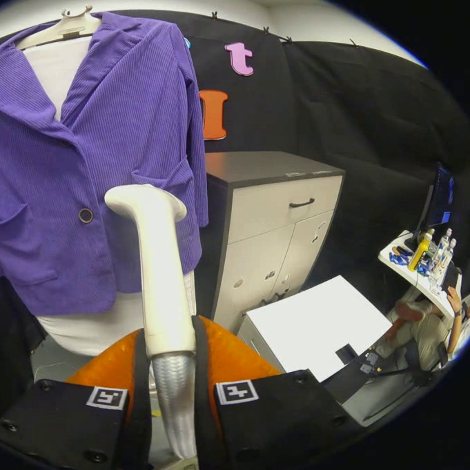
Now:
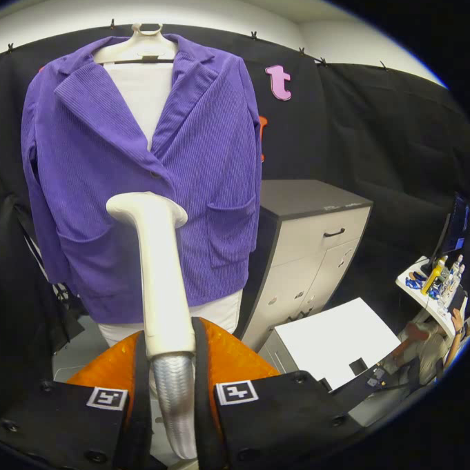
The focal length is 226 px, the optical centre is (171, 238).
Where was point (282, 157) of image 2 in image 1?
[245, 131]
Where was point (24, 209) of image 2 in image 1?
out of view
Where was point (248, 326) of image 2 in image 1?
[215, 312]
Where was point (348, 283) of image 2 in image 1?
[325, 260]
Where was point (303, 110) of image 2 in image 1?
[267, 85]
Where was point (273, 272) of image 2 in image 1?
[232, 251]
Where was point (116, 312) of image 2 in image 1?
[51, 303]
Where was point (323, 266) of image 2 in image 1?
[294, 241]
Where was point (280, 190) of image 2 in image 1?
[235, 159]
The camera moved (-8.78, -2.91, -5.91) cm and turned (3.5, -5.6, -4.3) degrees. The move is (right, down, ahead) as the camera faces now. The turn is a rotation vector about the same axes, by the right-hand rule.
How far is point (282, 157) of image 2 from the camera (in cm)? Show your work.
Same point in image 1: (245, 131)
Lens distortion: too large to triangulate
Estimated depth ≈ 116.3 cm
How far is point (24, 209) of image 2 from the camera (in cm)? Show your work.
Same point in image 1: out of view, so can't triangulate
Estimated depth ≈ 92.8 cm
